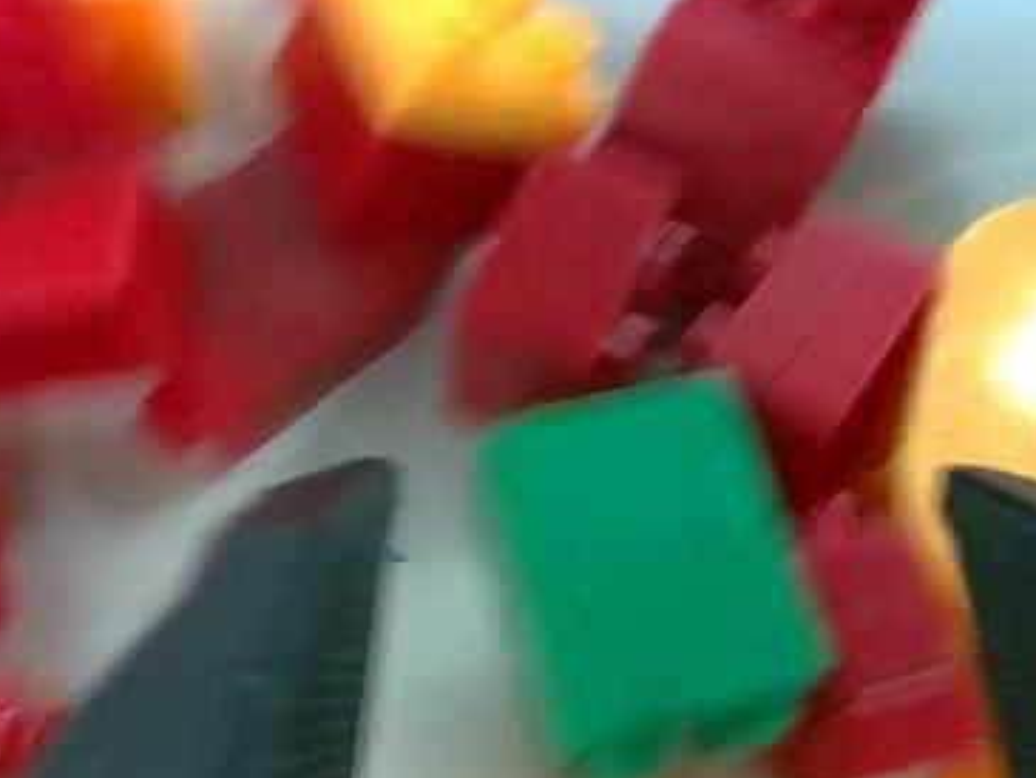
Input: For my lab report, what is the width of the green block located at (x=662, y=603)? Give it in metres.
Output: 0.032 m
